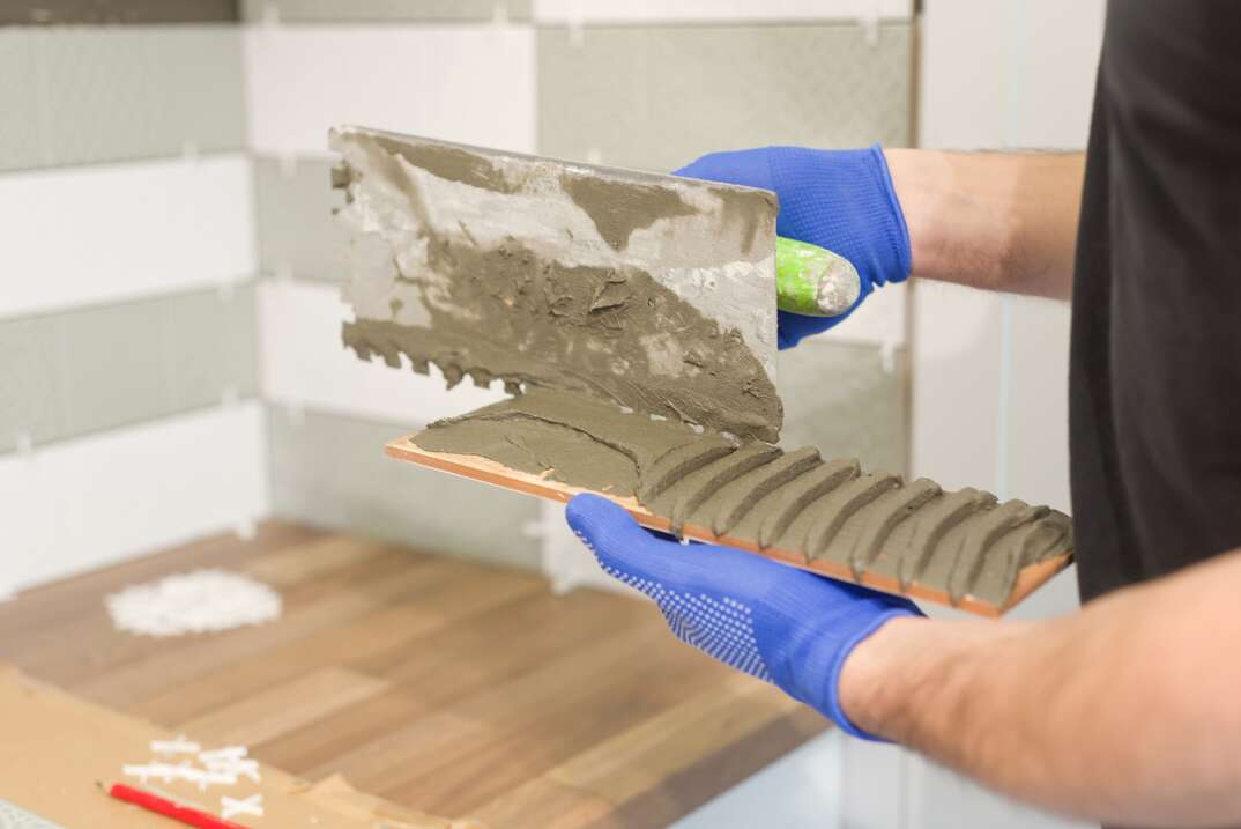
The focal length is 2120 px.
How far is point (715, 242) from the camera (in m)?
1.375
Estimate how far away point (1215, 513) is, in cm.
118.2
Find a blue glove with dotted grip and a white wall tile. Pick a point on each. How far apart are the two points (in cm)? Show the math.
Blue glove with dotted grip: at (742, 604), depth ≈ 125.6 cm
White wall tile: at (389, 84), depth ≈ 199.5 cm
Offset across the image ≈ 51.2 cm
Depth offset = 199.5 - 125.6 = 73.9 cm
Distance = √(offset across the image² + depth offset²) = √(51.2² + 73.9²) = 89.9 cm
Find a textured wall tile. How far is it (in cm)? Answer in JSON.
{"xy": [720, 90], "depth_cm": 175.9}
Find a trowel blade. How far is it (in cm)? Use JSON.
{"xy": [565, 275], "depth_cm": 144.9}
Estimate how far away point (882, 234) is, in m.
1.460
